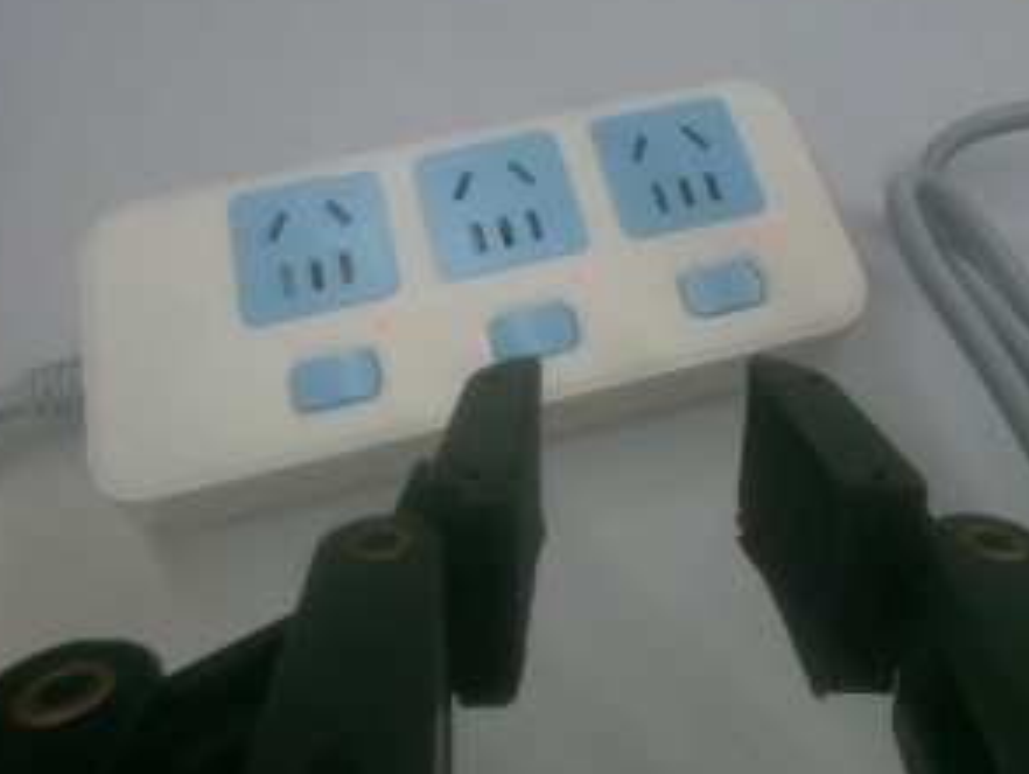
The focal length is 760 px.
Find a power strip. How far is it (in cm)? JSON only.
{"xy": [610, 239], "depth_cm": 16.9}
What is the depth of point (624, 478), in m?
0.178
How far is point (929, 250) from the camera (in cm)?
16.5
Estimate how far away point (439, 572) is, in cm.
6.7
